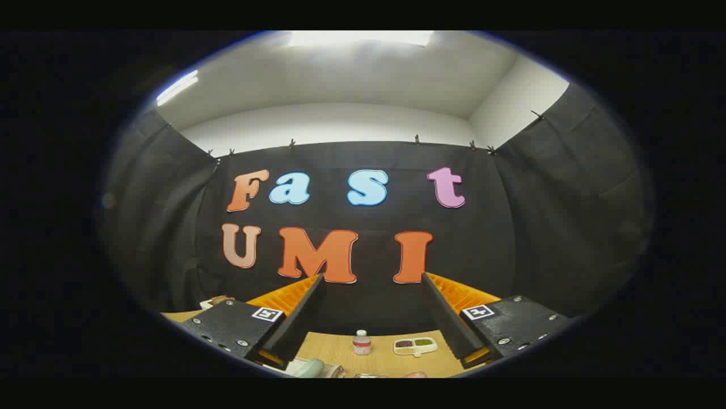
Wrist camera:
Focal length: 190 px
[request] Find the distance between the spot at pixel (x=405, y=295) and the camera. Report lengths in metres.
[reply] 0.617 m
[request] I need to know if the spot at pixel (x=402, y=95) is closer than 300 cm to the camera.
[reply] yes
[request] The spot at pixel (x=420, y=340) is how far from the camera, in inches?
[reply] 19.8 in
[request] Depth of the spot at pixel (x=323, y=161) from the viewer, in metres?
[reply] 0.833 m
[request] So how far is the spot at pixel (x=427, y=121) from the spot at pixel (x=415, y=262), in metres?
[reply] 1.360 m
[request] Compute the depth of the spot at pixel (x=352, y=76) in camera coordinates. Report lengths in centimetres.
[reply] 112.1 cm
